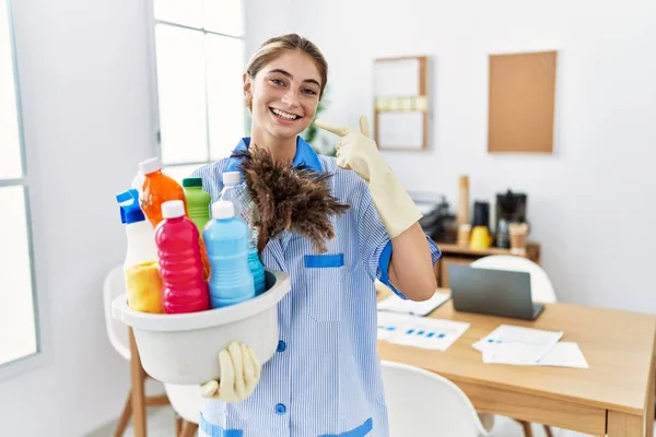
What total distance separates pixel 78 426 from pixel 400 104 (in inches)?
94.5

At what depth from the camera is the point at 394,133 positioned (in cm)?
355

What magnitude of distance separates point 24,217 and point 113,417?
104 cm

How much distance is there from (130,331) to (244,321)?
1532mm

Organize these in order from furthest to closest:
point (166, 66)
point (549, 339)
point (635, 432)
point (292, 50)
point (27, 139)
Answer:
point (166, 66) > point (27, 139) > point (549, 339) > point (635, 432) > point (292, 50)

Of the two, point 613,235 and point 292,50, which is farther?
point 613,235

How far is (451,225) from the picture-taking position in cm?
338

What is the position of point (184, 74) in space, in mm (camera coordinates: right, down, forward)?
(-753, -753, 3062)

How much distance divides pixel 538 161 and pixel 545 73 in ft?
1.52

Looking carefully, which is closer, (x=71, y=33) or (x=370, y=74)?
(x=71, y=33)

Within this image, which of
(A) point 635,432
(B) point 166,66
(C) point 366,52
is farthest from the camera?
(C) point 366,52

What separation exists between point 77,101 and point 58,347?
1.04m

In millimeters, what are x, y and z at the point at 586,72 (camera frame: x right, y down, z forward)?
(1338, -755, 3027)

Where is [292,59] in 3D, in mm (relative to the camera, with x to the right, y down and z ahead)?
(-65, -293, 1078)

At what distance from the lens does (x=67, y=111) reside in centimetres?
242

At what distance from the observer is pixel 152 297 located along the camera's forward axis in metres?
0.78

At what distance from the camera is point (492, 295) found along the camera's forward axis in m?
1.95

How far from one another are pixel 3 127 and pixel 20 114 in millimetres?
78

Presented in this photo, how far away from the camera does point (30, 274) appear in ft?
7.65

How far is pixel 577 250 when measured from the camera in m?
3.16

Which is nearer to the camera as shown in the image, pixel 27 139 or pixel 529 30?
pixel 27 139

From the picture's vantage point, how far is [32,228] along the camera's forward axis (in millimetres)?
2307

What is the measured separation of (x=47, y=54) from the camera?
2.33 metres
